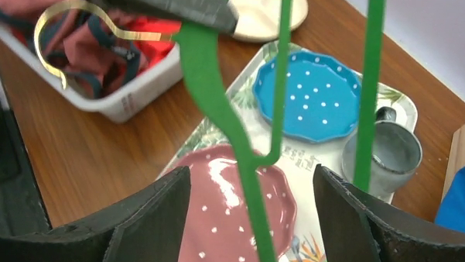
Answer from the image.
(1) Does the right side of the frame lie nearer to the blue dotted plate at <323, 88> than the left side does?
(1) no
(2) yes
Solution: (2)
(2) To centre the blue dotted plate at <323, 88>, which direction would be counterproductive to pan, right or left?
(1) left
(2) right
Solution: (1)
